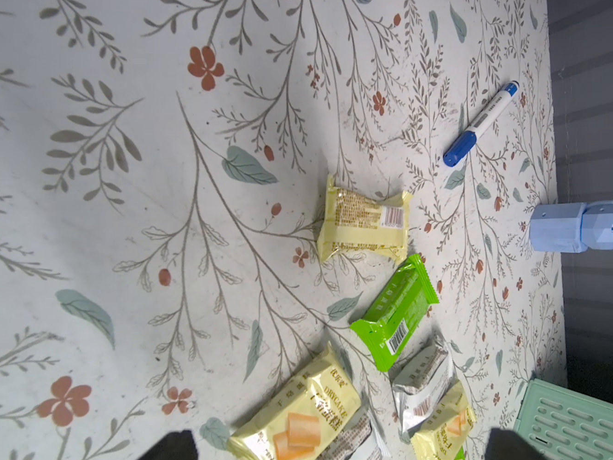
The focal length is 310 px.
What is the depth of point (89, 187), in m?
0.137
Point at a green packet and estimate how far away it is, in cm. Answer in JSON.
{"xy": [387, 325], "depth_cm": 23.6}
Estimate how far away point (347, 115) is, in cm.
21.9
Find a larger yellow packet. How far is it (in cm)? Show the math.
Location: (301, 419)
Edge pixels: (276, 394), (326, 446)
Apparent span = √((326 - 276)² + (446 - 394)²) = 72 px
Real span ≈ 4.6 cm
Depth = focal length × real span / apparent span = 310 × 4.6 / 72 = 19.8 cm
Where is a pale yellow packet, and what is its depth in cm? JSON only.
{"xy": [366, 224], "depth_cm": 20.9}
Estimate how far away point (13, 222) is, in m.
0.123
